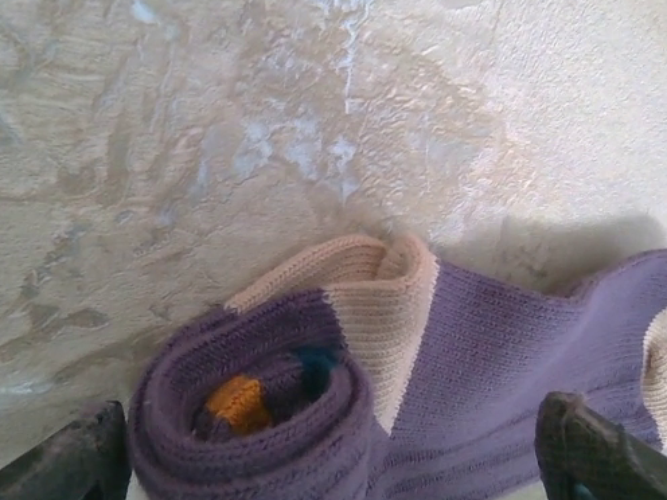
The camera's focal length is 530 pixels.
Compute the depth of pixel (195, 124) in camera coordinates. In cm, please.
9.6 cm

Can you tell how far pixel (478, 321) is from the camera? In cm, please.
13.3 cm

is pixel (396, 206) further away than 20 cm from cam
No

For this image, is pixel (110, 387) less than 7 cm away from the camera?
No

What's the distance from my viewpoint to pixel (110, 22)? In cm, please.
8.3 cm

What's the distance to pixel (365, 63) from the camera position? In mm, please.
110 mm

